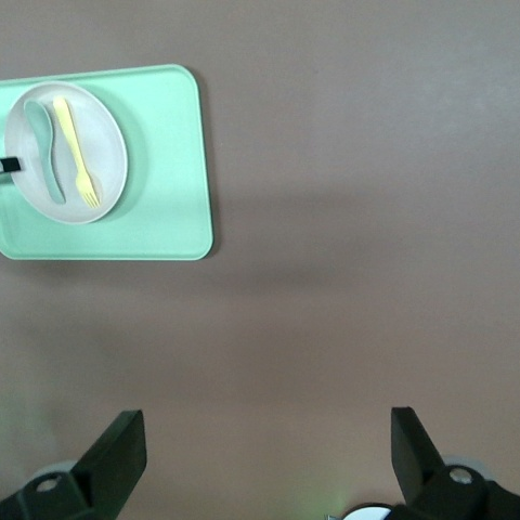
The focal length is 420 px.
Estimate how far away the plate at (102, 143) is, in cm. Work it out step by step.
Physical size ≈ 20.0 cm
Opposite edges: (48, 81), (84, 223)
Apparent size = sqrt((84 - 48)^2 + (223 - 81)^2) = 146 px
Distance from the camera = focal length * physical size / apparent size = 420 * 20.0 / 146 = 57.5 cm
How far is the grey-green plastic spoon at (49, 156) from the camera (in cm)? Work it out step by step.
Physical size ≈ 14.7 cm
Opposite edges: (33, 99), (63, 202)
Apparent size = sqrt((63 - 33)^2 + (202 - 99)^2) = 107 px
Distance from the camera = focal length * physical size / apparent size = 420 * 14.7 / 107 = 57.7 cm
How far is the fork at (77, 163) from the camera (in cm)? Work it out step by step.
Physical size ≈ 15.8 cm
Opposite edges: (56, 97), (92, 207)
Apparent size = sqrt((92 - 56)^2 + (207 - 97)^2) = 116 px
Distance from the camera = focal length * physical size / apparent size = 420 * 15.8 / 116 = 57.2 cm
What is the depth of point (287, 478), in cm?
70.3
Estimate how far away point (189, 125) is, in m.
0.57
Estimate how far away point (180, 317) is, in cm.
65.8
